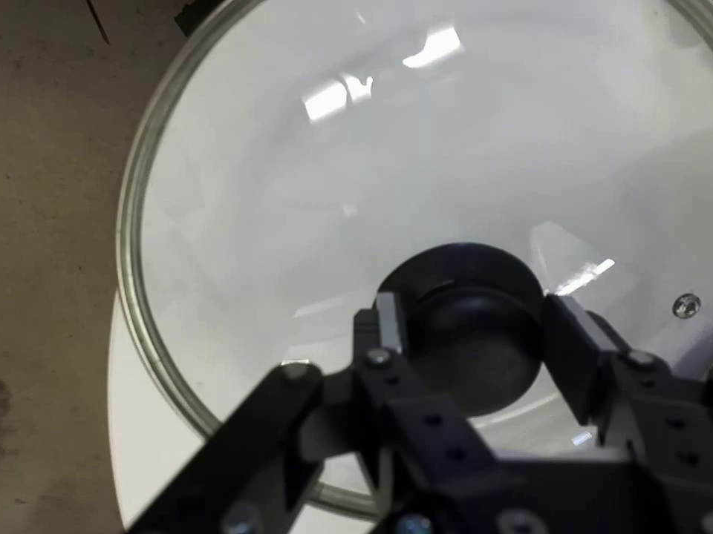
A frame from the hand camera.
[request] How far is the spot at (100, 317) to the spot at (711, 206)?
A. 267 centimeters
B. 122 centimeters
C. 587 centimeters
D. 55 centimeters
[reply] B. 122 centimeters
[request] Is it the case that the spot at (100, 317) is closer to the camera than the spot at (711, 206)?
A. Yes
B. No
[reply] B. No
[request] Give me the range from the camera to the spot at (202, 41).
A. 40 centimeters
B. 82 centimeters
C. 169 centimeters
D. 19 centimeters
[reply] D. 19 centimeters
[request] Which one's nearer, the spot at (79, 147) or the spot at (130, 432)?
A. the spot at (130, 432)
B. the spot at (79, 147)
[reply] A. the spot at (130, 432)
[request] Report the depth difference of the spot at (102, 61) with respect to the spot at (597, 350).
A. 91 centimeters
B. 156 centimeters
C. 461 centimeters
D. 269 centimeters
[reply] A. 91 centimeters
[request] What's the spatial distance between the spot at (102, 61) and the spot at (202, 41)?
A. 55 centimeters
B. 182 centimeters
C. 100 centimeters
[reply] C. 100 centimeters
